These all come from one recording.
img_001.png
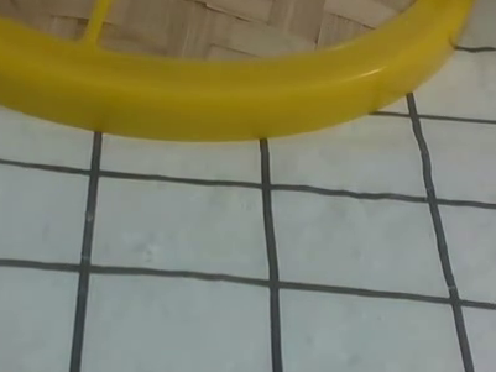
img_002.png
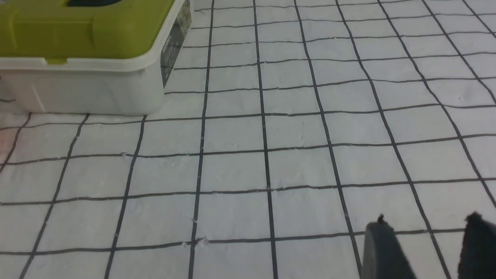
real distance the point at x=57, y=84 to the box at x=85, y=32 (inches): 2.7
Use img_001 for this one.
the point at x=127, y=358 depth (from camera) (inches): 10.2
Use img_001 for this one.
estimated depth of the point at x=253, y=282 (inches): 11.2
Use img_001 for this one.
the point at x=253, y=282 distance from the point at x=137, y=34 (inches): 3.3
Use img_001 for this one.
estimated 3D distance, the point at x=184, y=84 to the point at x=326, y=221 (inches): 2.2
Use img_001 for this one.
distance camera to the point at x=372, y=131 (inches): 13.3
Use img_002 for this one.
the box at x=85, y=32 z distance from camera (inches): 13.2
